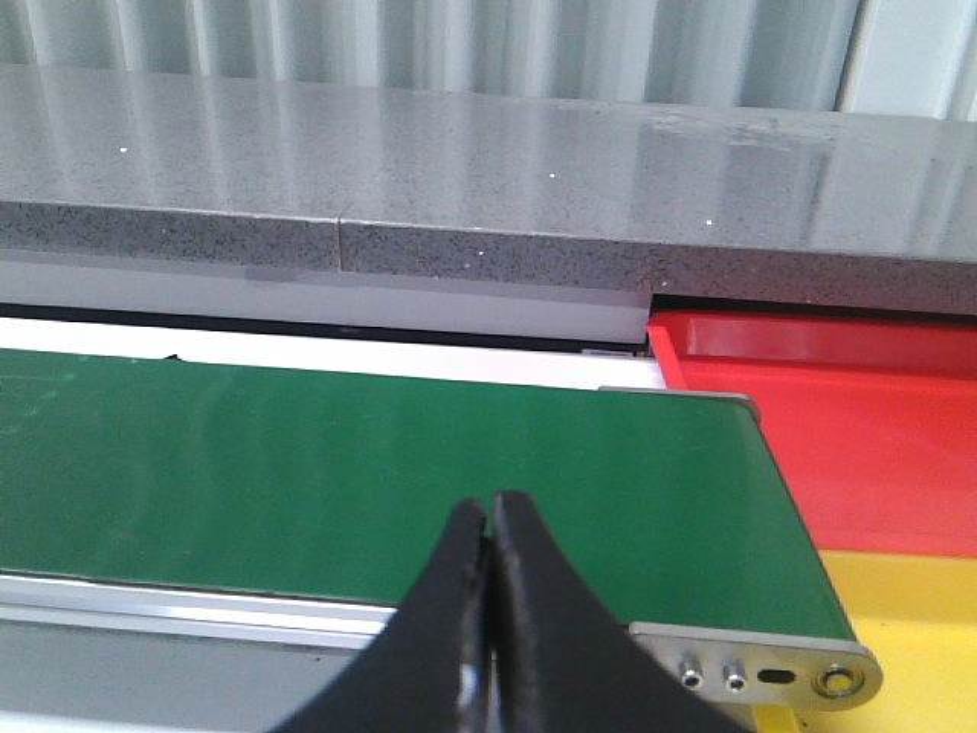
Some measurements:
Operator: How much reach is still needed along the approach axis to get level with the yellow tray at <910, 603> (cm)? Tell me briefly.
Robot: Looking down the gripper's axis, the fingertips are behind the yellow tray at <910, 603> by 17.8cm.
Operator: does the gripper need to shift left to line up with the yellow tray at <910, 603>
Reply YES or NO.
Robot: NO
